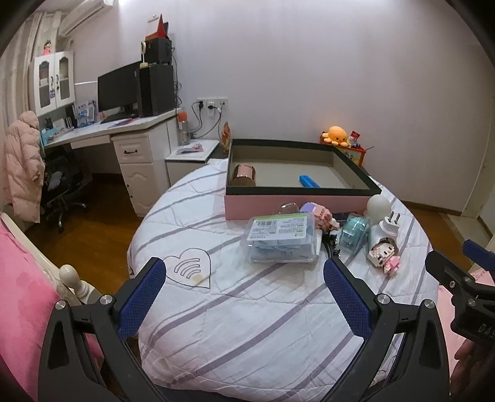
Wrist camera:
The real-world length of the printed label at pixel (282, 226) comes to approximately 0.069 m.
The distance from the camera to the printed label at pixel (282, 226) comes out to 0.227 m.
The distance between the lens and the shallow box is 0.478 m.
